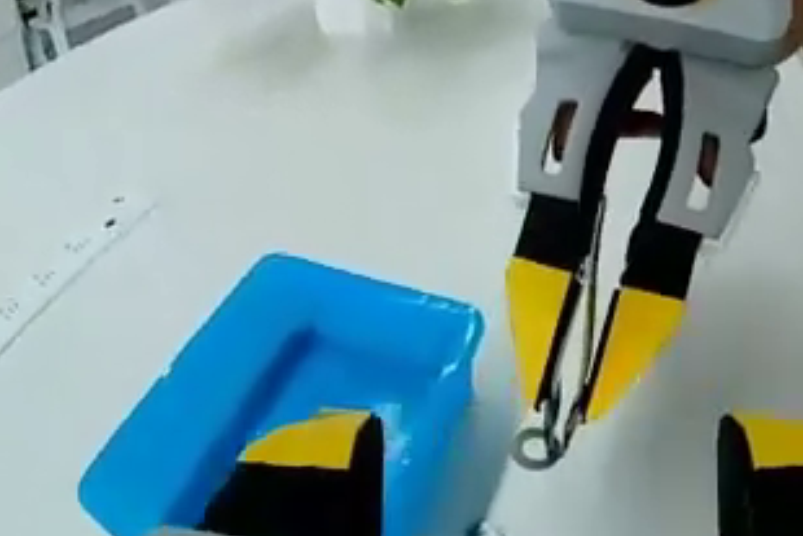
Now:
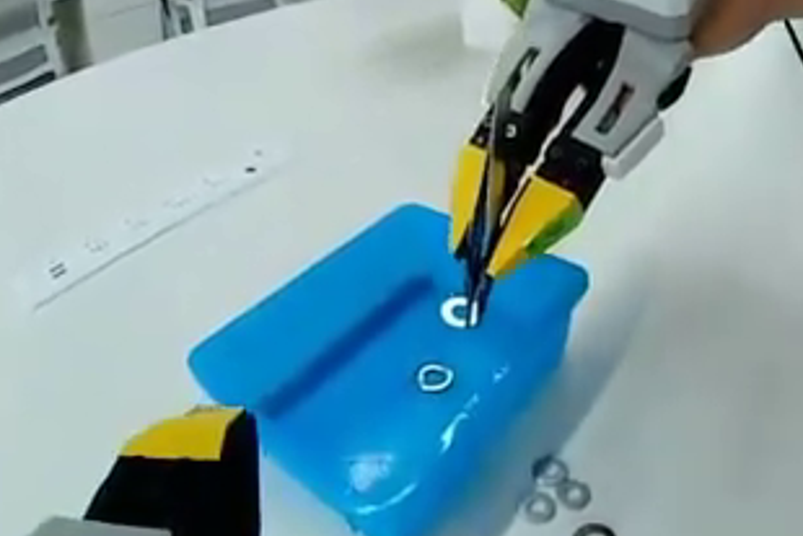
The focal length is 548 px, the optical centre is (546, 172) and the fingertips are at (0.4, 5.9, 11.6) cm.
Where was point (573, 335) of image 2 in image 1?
[479, 382]
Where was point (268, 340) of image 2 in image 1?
[161, 437]
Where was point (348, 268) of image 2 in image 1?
[227, 334]
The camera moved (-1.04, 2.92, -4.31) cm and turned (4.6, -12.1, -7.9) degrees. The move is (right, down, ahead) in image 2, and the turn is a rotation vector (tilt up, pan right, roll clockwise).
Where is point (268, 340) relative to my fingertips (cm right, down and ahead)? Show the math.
Same point in image 1: (161, 437)
Lens distortion: too large to triangulate
Estimated depth ≈ 23.3 cm
Right of the camera ≈ -13.6 cm
Down from the camera ≈ 8.2 cm
From the fingertips = (right, down, depth) − fingertips = (-13.6, 8.2, 23.3) − (0.4, 5.9, 11.6) = (-14.0, 2.3, 11.7) cm
Is that point where the fingertips would close? no
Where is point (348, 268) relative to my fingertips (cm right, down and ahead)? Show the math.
Same point in image 1: (227, 334)
Lens distortion: too large to triangulate
Estimated depth ≈ 27.8 cm
Right of the camera ≈ -10.7 cm
Down from the camera ≈ 5.2 cm
From the fingertips = (right, down, depth) − fingertips = (-10.7, 5.2, 27.8) − (0.4, 5.9, 11.6) = (-11.1, -0.7, 16.2) cm
Is that point where the fingertips would close? no
